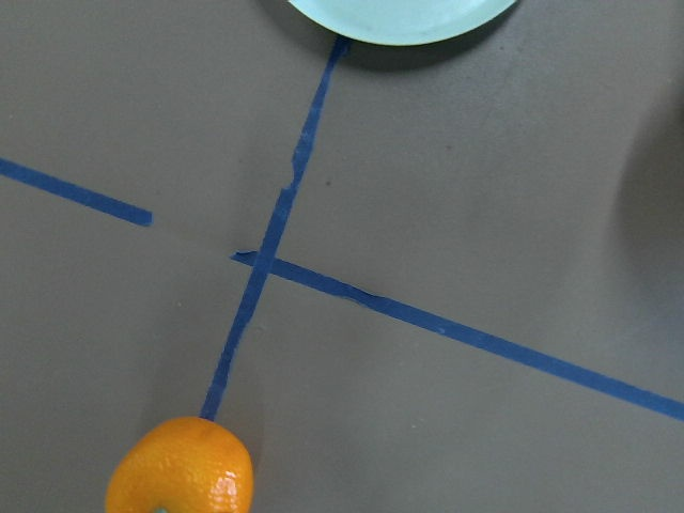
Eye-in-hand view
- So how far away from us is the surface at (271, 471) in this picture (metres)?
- Roughly 0.295 metres.
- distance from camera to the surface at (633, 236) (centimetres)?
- Roughly 29.1 centimetres.
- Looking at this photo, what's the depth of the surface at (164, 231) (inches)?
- Roughly 11.7 inches.
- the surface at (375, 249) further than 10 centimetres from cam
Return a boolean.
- True
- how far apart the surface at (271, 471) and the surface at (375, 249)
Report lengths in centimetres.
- Roughly 14.6 centimetres.
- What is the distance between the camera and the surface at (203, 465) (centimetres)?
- Roughly 24.7 centimetres.
